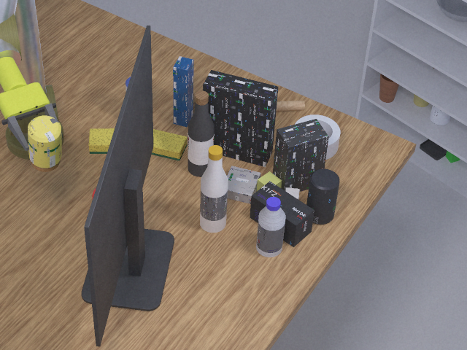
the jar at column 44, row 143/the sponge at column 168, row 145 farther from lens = the sponge
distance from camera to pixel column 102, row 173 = 1.8m
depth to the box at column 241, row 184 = 2.4m
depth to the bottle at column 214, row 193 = 2.2m
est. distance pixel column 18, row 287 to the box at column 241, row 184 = 0.6m
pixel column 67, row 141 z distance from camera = 2.5m
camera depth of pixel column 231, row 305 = 2.2m
